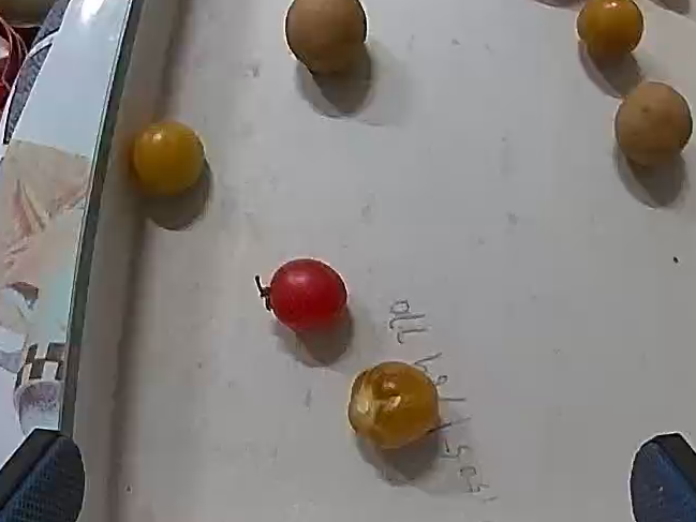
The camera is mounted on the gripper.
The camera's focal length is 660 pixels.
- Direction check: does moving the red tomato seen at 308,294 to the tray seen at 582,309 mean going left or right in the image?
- right
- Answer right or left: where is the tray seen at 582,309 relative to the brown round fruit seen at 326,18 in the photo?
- right
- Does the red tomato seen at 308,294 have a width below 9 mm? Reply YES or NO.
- NO
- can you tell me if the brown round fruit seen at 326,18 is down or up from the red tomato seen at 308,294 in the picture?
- up
